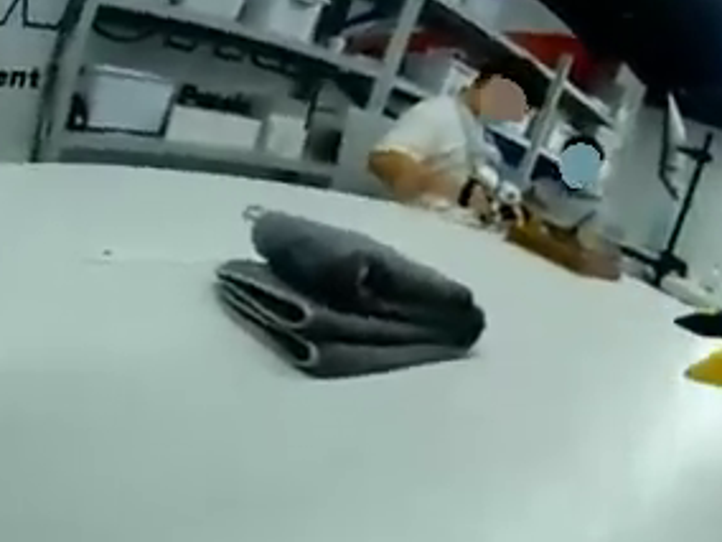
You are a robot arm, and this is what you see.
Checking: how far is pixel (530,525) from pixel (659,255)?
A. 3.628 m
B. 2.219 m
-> B. 2.219 m
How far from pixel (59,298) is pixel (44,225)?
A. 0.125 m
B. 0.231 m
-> B. 0.231 m
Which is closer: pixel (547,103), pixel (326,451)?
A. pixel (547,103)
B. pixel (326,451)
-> B. pixel (326,451)
